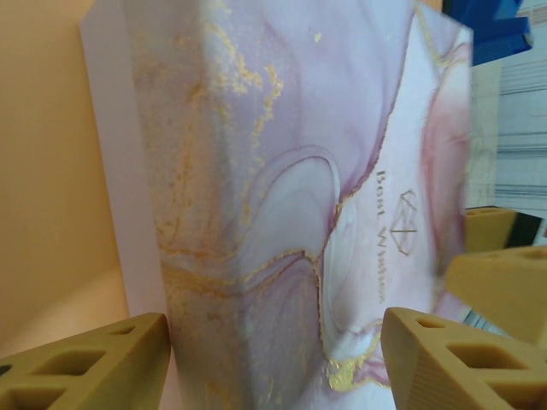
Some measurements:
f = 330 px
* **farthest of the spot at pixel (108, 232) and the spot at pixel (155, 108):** the spot at pixel (108, 232)
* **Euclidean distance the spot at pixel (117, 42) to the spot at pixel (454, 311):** 17.4 cm
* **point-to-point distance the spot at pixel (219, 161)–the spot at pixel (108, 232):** 7.1 cm
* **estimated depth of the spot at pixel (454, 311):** 15.9 cm
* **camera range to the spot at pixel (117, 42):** 7.9 cm
